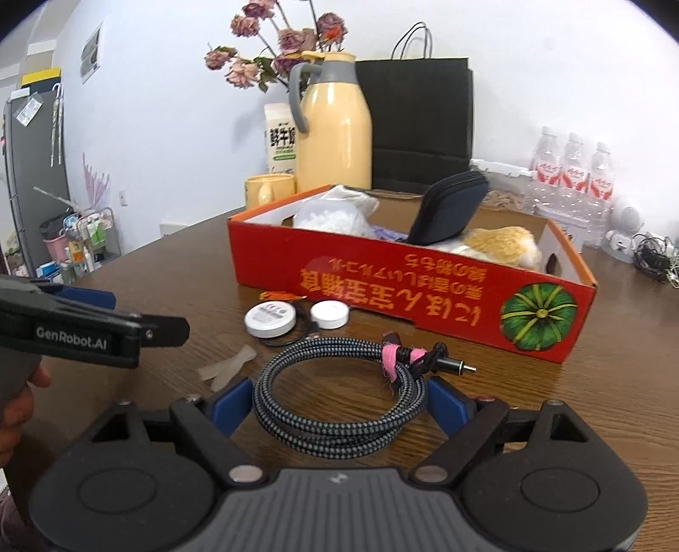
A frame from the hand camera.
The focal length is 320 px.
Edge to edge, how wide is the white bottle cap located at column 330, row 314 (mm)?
32

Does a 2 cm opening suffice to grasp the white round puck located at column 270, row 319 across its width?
nope

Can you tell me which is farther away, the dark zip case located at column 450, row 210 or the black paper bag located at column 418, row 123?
black paper bag

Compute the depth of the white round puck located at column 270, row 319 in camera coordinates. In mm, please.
243

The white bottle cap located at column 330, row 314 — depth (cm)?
25.5

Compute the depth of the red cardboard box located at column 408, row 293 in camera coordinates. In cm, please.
23.9

